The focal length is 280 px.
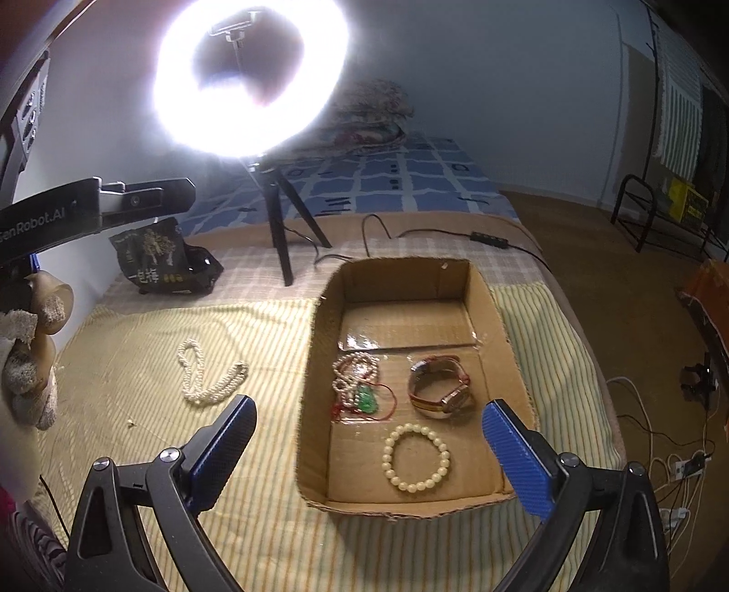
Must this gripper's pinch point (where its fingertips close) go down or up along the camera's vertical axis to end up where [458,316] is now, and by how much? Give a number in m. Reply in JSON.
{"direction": "up", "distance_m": 0.037}

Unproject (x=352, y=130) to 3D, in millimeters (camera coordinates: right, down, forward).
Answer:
(-56, -725, 916)

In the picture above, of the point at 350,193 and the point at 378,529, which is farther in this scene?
the point at 350,193

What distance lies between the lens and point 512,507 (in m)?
0.177

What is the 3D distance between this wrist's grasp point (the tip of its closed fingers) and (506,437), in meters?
0.067

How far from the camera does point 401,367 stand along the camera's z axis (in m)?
0.289

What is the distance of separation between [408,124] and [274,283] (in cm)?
90.2

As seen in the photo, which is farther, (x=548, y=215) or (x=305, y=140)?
(x=548, y=215)

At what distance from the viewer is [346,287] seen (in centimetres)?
34.5

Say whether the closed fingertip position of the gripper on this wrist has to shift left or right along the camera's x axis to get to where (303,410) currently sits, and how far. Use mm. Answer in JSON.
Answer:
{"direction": "left", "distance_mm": 50}

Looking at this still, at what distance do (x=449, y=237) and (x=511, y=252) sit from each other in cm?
11.5

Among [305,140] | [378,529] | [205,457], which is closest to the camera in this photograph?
[205,457]

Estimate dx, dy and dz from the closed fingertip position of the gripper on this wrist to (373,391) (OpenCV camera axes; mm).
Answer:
(5, 38, 144)

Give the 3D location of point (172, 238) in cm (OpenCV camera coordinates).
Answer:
(-30.8, -12.3, 35.5)

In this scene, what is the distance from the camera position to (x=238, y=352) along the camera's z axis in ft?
1.076

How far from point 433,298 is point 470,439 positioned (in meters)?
0.186

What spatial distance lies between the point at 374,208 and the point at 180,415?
55.4cm

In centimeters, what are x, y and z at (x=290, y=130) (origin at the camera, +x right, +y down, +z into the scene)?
(-10.0, -24.5, 30.0)

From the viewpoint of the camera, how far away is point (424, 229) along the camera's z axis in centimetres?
49.0

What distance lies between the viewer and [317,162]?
3.171 feet

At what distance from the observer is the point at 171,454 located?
2.46 inches

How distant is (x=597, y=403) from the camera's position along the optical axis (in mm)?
223

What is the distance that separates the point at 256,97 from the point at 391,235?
32.4 centimetres

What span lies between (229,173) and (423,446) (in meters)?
1.248

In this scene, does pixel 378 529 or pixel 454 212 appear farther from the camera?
pixel 454 212

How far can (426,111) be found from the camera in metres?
1.198

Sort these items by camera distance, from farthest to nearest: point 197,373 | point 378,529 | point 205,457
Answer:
1. point 197,373
2. point 378,529
3. point 205,457
